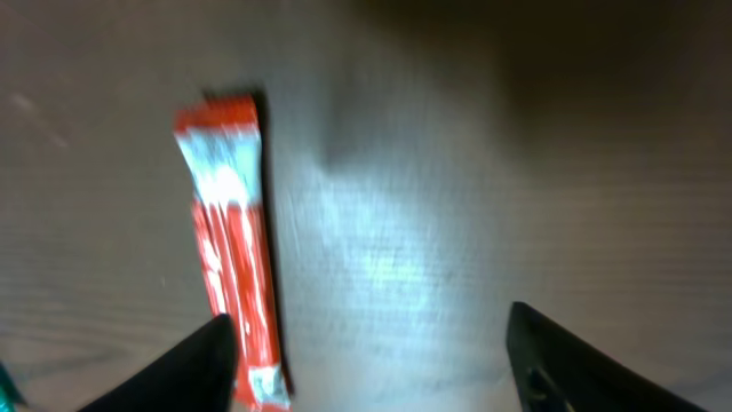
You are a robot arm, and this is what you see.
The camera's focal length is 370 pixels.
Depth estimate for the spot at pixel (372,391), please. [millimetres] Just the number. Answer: 182
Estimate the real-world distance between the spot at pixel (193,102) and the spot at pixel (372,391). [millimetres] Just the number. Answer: 152
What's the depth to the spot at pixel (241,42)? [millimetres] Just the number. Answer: 118
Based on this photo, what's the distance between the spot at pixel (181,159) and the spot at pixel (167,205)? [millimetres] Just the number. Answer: 22
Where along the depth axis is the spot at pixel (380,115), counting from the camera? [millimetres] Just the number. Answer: 123
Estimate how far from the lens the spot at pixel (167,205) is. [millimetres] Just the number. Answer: 149
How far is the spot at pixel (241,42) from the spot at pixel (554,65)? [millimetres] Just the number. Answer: 97
